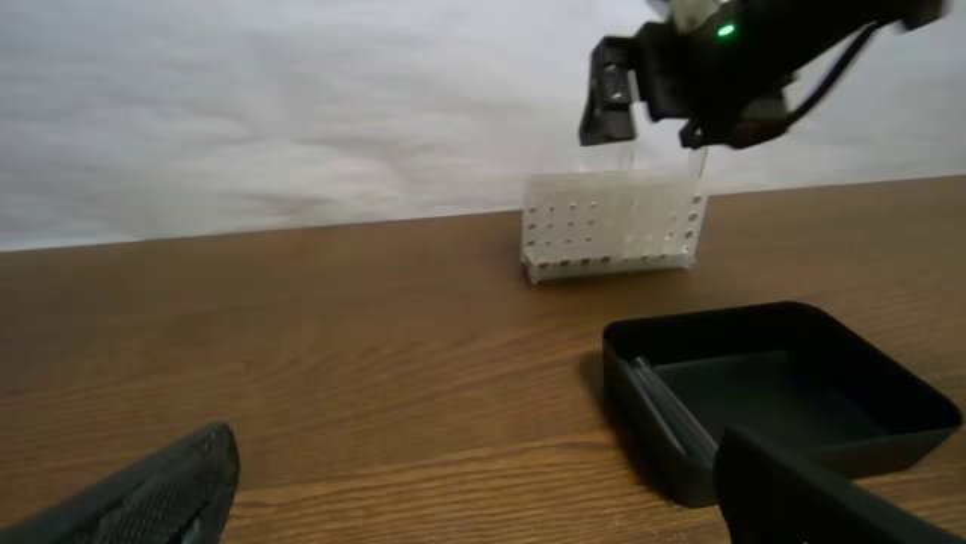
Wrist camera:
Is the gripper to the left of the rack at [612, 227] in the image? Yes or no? yes
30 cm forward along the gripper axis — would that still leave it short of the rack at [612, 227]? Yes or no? yes
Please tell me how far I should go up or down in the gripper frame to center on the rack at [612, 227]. down: 9.8 cm
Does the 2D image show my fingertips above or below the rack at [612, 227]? below
